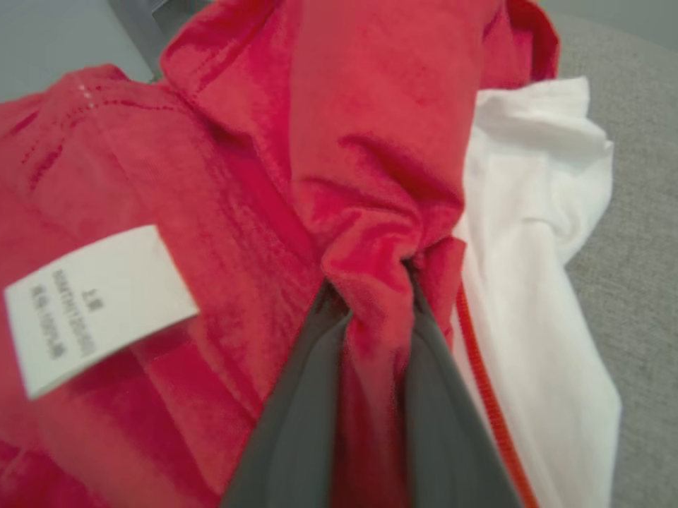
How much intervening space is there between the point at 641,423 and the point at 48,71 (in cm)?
59.3

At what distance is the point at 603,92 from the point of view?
144 millimetres

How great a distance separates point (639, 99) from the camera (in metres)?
0.142

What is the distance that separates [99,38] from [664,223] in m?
0.596

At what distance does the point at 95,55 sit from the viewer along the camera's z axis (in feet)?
1.447

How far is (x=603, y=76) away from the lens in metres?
0.149

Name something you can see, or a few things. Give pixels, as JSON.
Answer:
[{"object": "white label", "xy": [97, 307]}]

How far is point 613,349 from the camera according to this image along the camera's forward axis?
0.102 metres

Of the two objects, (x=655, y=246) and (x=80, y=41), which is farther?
(x=80, y=41)

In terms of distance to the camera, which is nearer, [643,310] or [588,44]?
[643,310]

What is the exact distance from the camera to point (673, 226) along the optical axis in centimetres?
11.6

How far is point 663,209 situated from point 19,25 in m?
0.566

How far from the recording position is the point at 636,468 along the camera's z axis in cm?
9.0

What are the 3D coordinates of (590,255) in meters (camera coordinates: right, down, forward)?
(0.087, 0.001, 0.113)

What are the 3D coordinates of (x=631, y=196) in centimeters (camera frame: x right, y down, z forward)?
(11.0, -2.2, 12.2)

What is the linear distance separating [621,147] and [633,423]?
10.4 cm

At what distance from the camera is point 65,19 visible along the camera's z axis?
0.390m

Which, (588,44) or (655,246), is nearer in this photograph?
(655,246)
